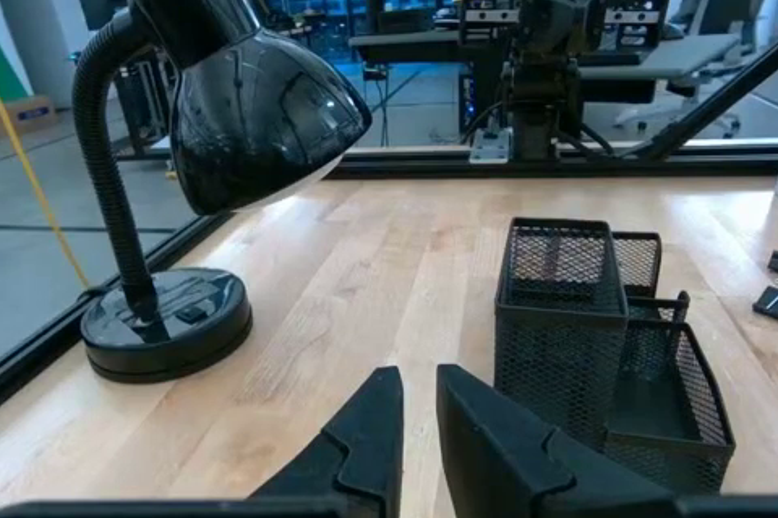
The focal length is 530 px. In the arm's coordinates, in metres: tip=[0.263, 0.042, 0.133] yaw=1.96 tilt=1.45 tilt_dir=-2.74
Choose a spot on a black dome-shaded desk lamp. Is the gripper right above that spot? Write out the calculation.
Black dome-shaded desk lamp: at (214, 172)
Going straight down, the gripper lands: below the image
Error right in the image ~ -0.096 m
Error up in the image ~ 0.203 m
Image right, in the arm's axes = (cos(yaw), sin(yaw)) = (cos(1.96), sin(1.96)) = (-0.379, 0.925)
Image up, in the arm's axes = (-sin(yaw), cos(yaw)) = (-0.925, -0.379)
Move = error right * image right + error up * image up = -0.096 * (-0.379, 0.925) + 0.203 * (-0.925, -0.379) = (-0.151, -0.166) m
Target = tip + move = (0.263, 0.042) + (-0.151, -0.166) = (0.112, -0.124) m
Length of the move = sqrt((-0.151)**2 + (-0.166)**2) = 0.224 m
Lined up (within 0.02 m)? 0.224 >= 0.02, so no
